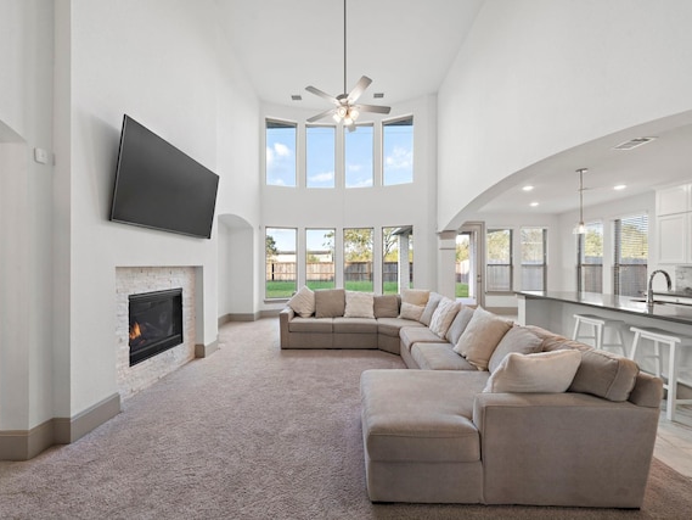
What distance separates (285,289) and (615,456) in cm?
701

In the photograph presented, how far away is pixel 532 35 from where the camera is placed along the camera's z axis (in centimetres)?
355

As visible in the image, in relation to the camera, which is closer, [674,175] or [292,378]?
[292,378]

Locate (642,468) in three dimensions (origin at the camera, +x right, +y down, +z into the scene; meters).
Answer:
(1.52, 1.07, 1.74)

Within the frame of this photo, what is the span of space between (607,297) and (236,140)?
250 inches

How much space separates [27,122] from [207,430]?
2516mm

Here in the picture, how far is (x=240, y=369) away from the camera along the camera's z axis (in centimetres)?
407

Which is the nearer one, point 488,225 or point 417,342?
point 417,342

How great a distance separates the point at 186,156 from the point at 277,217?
430 centimetres

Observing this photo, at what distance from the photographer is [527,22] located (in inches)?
143

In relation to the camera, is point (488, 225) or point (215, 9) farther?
point (488, 225)

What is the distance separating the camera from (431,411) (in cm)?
195

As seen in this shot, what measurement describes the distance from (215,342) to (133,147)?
3.01 metres

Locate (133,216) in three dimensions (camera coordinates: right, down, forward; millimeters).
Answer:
(-1877, -386, 2937)

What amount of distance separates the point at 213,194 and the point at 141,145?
5.28 feet

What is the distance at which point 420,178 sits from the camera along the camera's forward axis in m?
7.71

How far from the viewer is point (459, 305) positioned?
404cm

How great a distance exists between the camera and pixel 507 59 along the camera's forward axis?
406cm

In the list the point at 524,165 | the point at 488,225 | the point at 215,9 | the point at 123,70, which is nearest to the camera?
the point at 123,70

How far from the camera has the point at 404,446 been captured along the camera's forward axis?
173cm

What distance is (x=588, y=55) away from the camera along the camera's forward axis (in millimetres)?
2802

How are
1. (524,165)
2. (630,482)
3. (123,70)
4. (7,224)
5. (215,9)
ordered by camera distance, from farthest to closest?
(215,9) → (524,165) → (123,70) → (7,224) → (630,482)

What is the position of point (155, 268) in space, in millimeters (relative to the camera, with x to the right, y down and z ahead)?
(-2097, 94, 3661)
